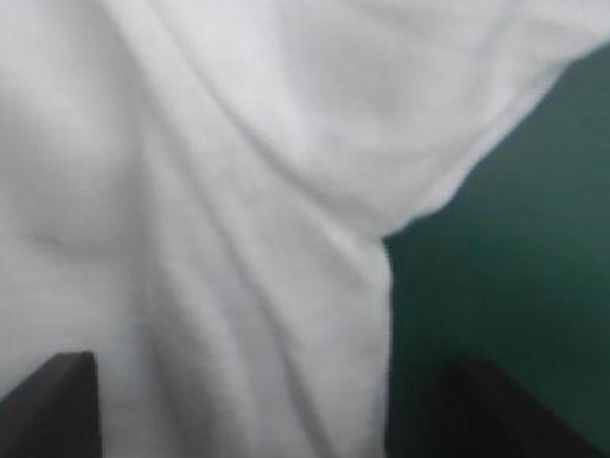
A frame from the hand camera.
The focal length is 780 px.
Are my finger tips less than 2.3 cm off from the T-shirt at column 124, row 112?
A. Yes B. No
B. No
